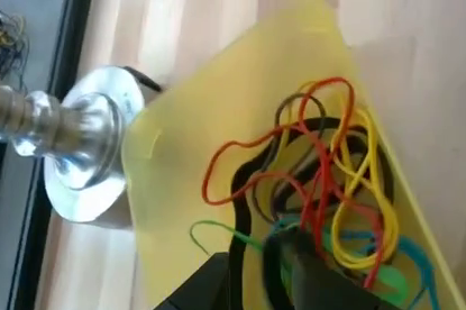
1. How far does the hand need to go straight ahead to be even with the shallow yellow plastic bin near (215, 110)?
Estimated 11.8 cm.
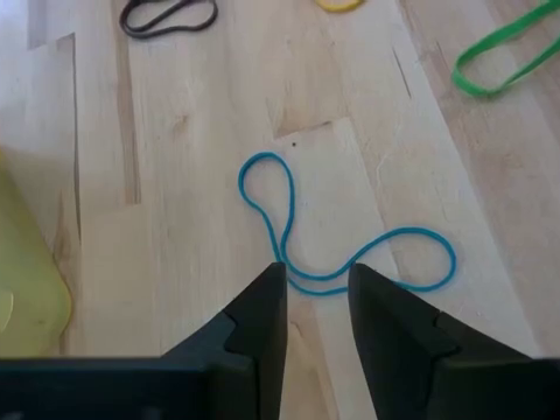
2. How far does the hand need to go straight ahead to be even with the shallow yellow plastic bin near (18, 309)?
Estimated 5.3 cm.
